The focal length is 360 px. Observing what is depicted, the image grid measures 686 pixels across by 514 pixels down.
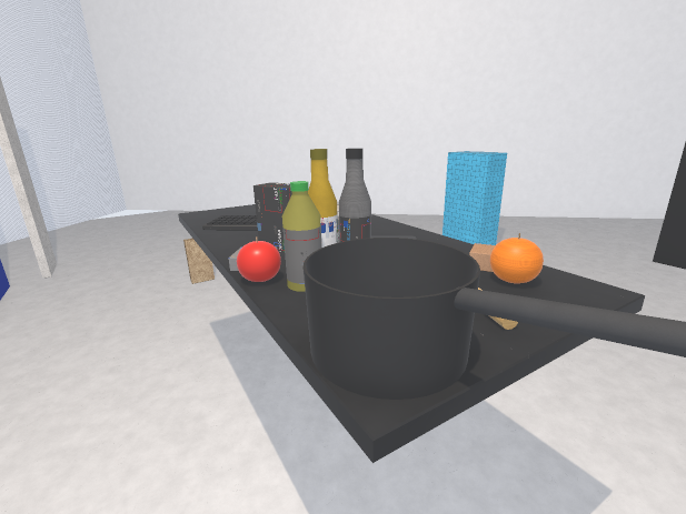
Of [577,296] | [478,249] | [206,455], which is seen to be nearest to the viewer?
[577,296]

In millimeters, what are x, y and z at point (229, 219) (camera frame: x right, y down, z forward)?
(-343, -115, 1090)

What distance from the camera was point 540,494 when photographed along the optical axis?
3.053 ft

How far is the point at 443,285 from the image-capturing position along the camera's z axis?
0.487m

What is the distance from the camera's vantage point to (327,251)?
18.95 inches

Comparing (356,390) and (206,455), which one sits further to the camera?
(206,455)

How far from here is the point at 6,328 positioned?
181.1 centimetres

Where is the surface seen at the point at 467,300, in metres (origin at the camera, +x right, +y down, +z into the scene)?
(0.115, 0.040, 0.333)

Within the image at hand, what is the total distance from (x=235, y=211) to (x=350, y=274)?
878mm

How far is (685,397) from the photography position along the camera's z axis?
1248mm

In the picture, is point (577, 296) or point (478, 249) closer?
point (577, 296)

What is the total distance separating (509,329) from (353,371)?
247 millimetres

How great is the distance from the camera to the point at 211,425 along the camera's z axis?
1.173m

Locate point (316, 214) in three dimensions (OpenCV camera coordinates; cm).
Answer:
(-4.4, -7.0, 59.5)

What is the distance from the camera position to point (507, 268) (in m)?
0.604

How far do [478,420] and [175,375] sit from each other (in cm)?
113.3

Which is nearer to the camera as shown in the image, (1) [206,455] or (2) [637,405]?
(1) [206,455]

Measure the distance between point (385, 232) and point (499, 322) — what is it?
51.4 cm

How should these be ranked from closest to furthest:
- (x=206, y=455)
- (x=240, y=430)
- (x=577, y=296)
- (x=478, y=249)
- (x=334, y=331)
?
(x=334, y=331) < (x=577, y=296) < (x=478, y=249) < (x=206, y=455) < (x=240, y=430)

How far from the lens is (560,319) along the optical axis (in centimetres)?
26.9

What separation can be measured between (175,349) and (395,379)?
4.930 feet

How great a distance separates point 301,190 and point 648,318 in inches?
18.17

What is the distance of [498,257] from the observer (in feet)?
2.019
